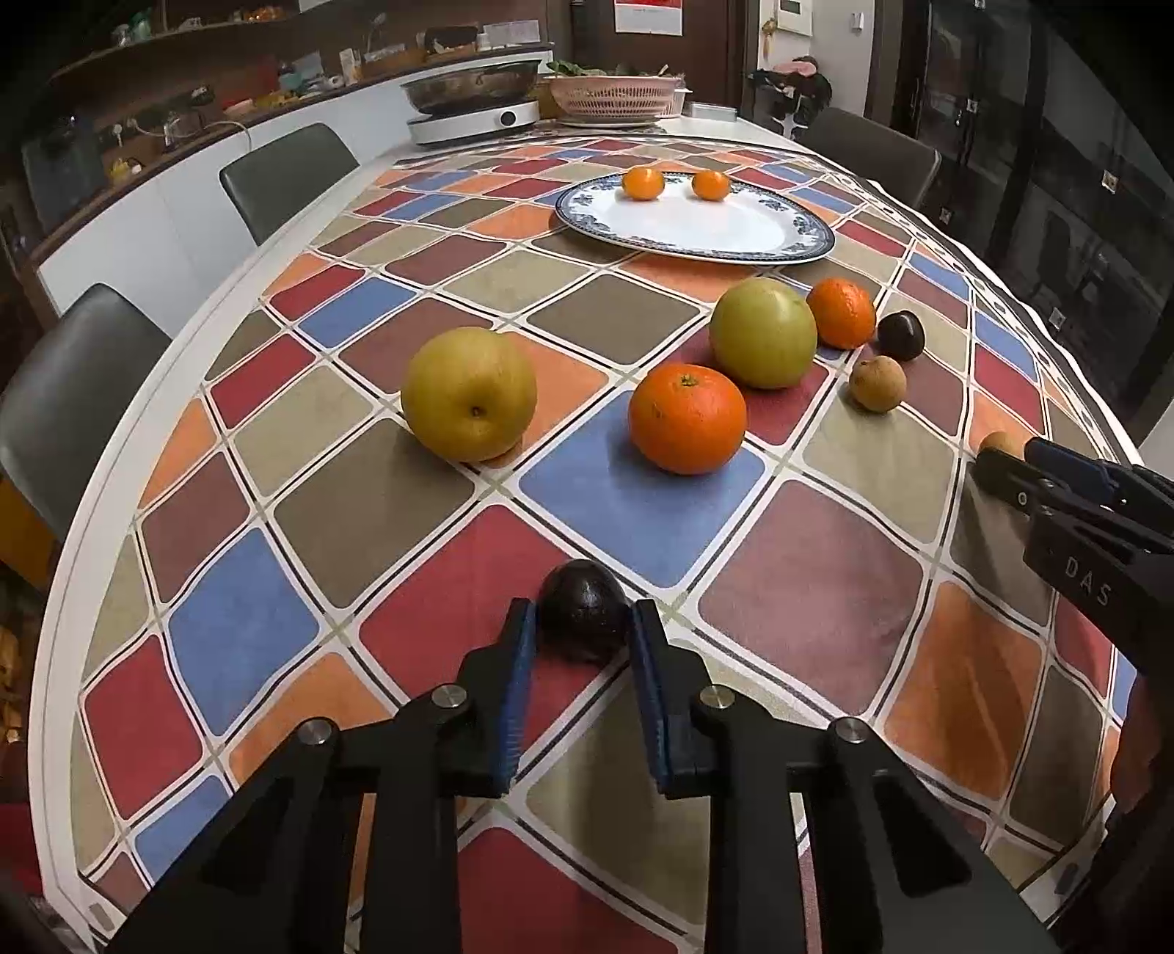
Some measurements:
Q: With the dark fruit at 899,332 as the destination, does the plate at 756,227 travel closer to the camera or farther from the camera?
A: closer
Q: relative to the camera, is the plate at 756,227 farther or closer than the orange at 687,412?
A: farther
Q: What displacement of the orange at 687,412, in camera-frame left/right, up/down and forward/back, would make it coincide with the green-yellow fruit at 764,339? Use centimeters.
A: 3.8 right, 3.5 up and 2.2 forward
